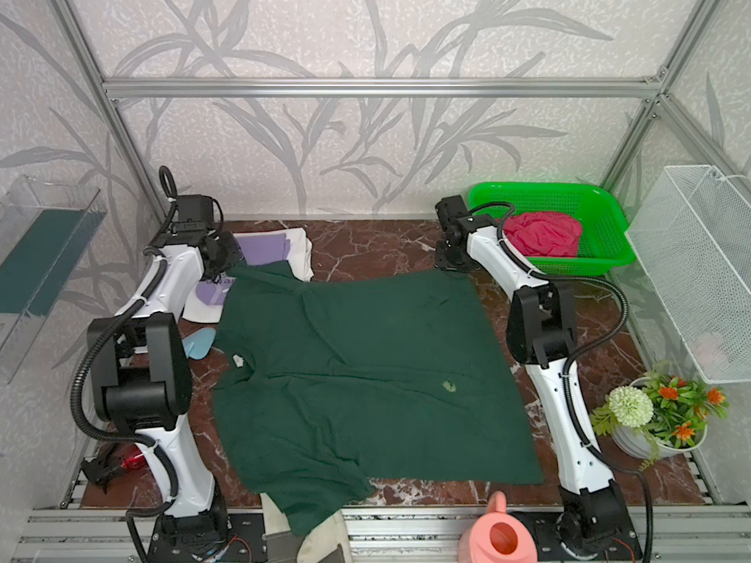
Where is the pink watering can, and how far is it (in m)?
(497, 553), 0.635 m
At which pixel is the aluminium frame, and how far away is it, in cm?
(681, 539), 76.6 cm
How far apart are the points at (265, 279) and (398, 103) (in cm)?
50.2
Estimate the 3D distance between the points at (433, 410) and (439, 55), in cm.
73.4
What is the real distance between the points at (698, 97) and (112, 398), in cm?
114.7
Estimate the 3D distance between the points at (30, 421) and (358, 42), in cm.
93.9
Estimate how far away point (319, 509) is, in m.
0.766
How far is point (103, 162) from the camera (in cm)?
101.3
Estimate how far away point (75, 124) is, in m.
0.918
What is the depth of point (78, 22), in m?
0.869
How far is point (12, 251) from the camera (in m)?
0.735
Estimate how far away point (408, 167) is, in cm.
117.4
